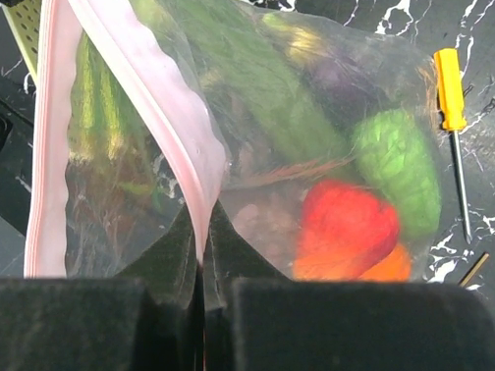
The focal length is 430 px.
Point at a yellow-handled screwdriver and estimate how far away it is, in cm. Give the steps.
Position in the image: (450, 92)
Endpoints: (445, 49), (467, 241)
Apparent size = sqrt((467 - 445)^2 + (241 - 49)^2) = 193 px
Real size ≈ 16.3 cm
Distance = focal length * real size / apparent size = 430 * 16.3 / 193 = 36.3 cm
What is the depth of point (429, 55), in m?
0.37
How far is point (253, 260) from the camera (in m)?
0.09
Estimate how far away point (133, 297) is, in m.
0.03
